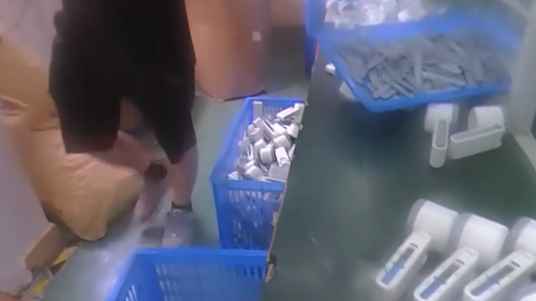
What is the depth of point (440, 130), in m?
0.701
